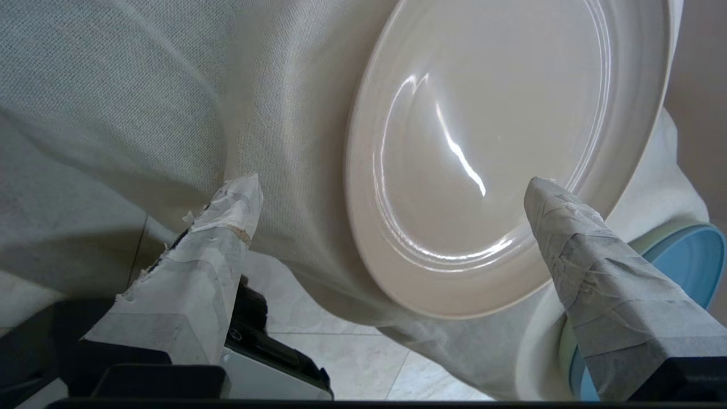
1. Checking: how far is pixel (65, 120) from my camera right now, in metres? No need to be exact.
0.13 metres
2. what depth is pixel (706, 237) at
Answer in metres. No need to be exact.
0.31 metres
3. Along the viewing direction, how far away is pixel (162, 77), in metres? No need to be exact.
0.13 metres
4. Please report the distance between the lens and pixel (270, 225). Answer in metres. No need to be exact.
0.16 metres
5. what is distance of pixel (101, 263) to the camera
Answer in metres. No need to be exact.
0.58 metres
